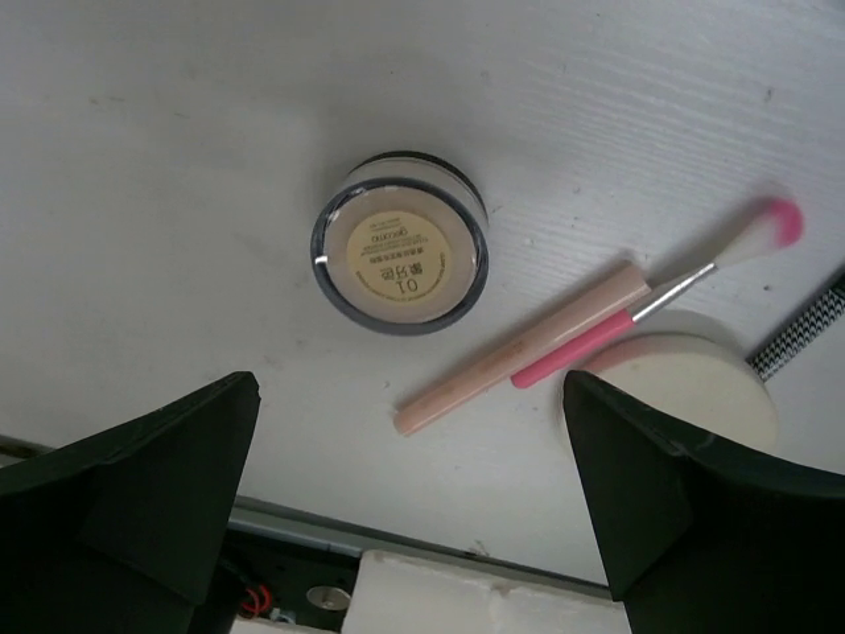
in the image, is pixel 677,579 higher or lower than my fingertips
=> lower
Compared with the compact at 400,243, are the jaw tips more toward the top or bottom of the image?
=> bottom
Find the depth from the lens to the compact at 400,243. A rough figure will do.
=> about 18 cm
